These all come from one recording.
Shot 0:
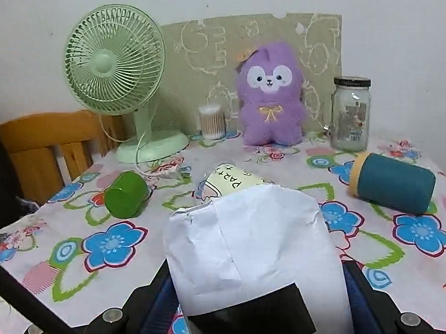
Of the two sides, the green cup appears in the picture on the left.
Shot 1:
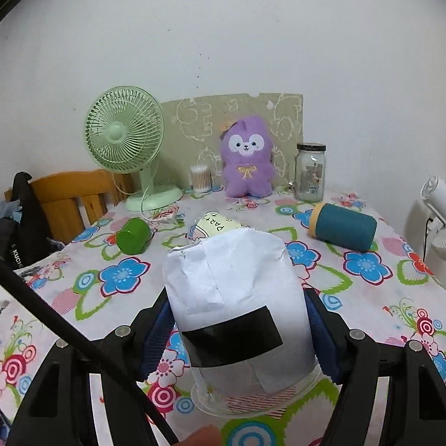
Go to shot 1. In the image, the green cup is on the left.
